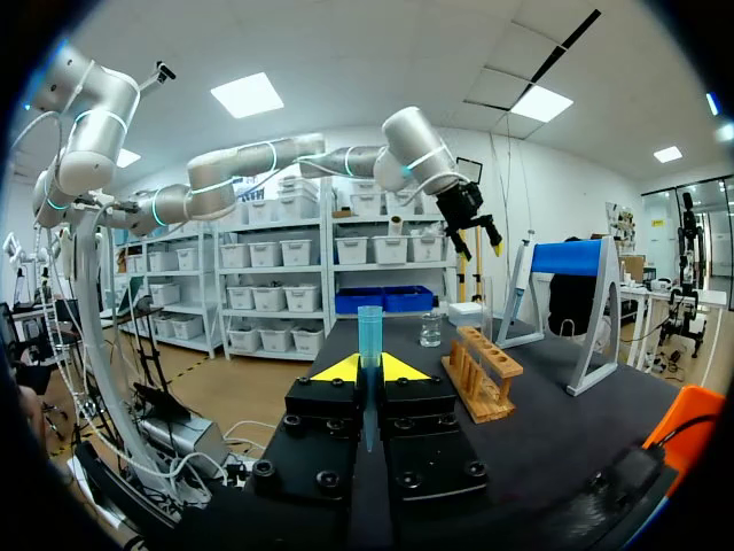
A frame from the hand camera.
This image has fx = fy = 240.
Need depth of the point at (345, 254) from the camera.
Answer: Approx. 2.12 m
Estimate the camera's range to the point at (333, 100).
Answer: Approx. 2.03 m
I want to know how far the point at (532, 177) is from the point at (333, 100).
Answer: Approx. 2.67 m
How far does the point at (532, 177) lie from the point of view of this shot?
Answer: Approx. 2.58 m
Give the depth of the point at (252, 96) relative to the camera.
Answer: Approx. 1.69 m
Depth estimate for the point at (513, 133), please.
Answer: Approx. 2.48 m
In this image, which is closer: the point at (401, 145) or the point at (237, 206)?
Answer: The point at (401, 145)
How distant is the point at (252, 96) from the point at (237, 206)?
Answer: Approx. 1.13 m
